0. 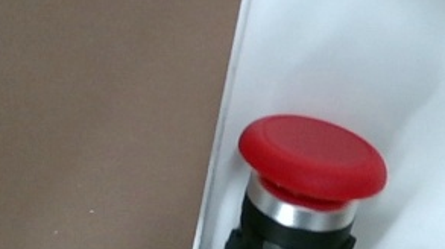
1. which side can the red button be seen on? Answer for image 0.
Right
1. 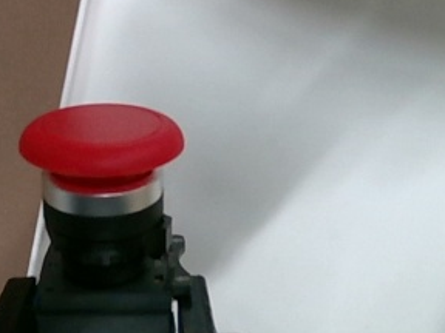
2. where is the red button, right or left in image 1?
Left
